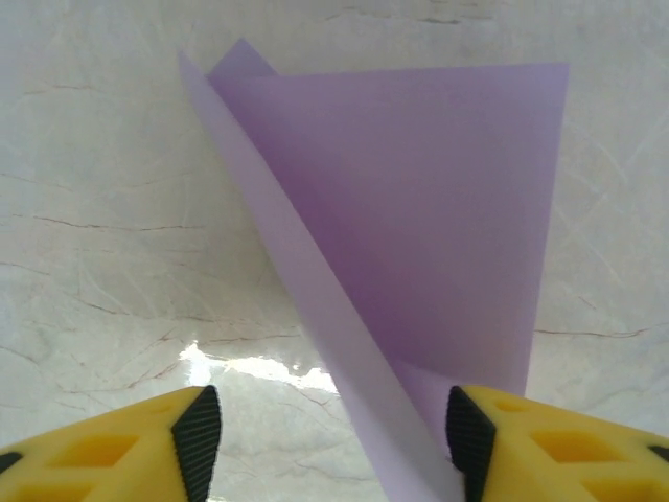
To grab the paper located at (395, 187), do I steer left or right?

right

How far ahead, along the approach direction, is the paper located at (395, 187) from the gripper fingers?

roughly 1.3 inches

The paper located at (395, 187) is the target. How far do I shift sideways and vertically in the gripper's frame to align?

right by 0.7 inches; up by 1.6 inches

